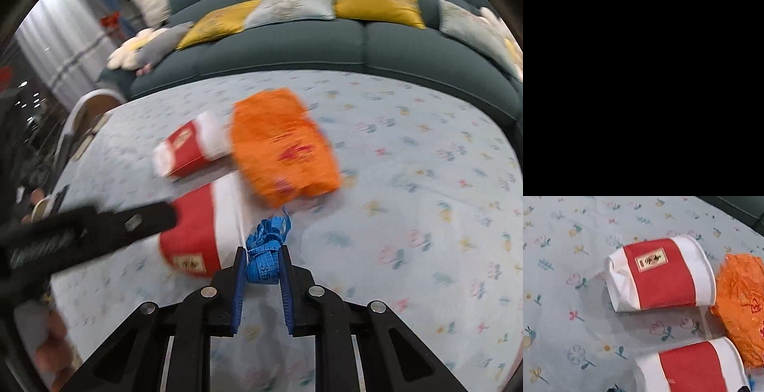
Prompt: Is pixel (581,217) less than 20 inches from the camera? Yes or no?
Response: yes

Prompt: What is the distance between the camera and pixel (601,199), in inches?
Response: Depth: 11 inches.

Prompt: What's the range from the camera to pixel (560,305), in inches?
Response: Around 7 inches.

